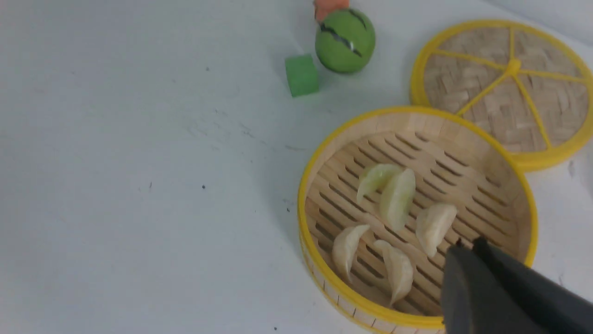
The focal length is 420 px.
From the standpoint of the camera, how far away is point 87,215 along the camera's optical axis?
0.436 m

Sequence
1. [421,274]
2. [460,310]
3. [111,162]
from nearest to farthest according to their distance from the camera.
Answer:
[460,310], [421,274], [111,162]

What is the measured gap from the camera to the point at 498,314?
7.9cm

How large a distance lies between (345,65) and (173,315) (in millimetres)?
330

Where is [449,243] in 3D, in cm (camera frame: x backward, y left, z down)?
(-39.5, -14.1, 6.7)

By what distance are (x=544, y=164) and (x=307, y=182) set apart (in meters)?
0.260

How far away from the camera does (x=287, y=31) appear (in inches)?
22.06

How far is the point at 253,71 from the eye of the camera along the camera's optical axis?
0.527m

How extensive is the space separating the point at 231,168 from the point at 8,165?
0.839 ft

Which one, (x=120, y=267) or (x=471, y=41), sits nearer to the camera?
(x=120, y=267)

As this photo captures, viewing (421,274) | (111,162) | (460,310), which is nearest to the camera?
(460,310)

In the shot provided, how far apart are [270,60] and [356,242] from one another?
0.272m

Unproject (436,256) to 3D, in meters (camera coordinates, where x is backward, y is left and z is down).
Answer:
(-0.386, -0.127, 0.078)

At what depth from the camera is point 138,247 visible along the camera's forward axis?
0.416m

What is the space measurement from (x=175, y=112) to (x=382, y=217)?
0.272 m

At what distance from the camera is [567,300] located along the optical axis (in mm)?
84

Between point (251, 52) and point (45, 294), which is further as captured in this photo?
point (251, 52)

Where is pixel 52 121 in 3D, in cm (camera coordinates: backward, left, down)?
(-50.4, 29.3, -6.0)

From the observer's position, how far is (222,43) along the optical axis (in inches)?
21.90

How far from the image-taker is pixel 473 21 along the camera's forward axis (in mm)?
534

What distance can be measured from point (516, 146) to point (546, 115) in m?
0.057

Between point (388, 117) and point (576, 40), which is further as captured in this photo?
point (576, 40)

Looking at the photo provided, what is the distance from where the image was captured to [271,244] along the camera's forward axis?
409 millimetres
